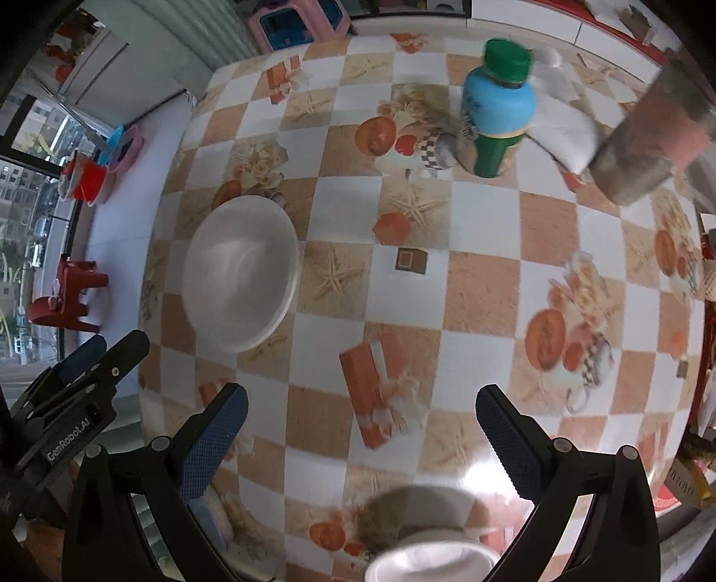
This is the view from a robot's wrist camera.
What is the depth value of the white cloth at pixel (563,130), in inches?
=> around 6.4 inches
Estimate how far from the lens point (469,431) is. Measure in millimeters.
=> around 189 millimeters
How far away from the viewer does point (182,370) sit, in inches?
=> around 10.0 inches
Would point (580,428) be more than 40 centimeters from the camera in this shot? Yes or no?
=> no
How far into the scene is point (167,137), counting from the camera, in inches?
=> around 42.7 inches
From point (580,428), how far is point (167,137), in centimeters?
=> around 192.0 centimeters
